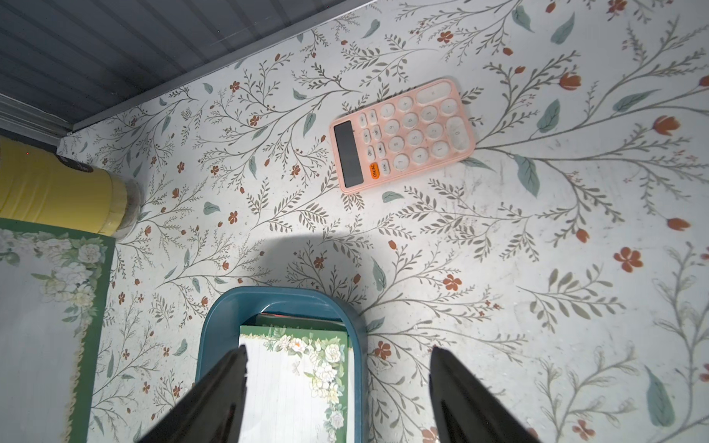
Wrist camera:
How far does the camera sit from the spot at (488, 194)?
Approximately 0.252 metres.
Which has the lower depth value, the spot at (396, 14) or the spot at (221, 136)?
The spot at (396, 14).
Which of the spot at (570, 431) and the spot at (156, 264) is at the front, depth-wise?
The spot at (570, 431).
what is distance between the spot at (108, 414) and the spot at (488, 194)
Approximately 0.567 metres.
How much distance separates the camera from the spot at (108, 414)?
Approximately 0.356 metres.
Depth of the spot at (300, 146) from the viewer?
Approximately 0.328 metres.
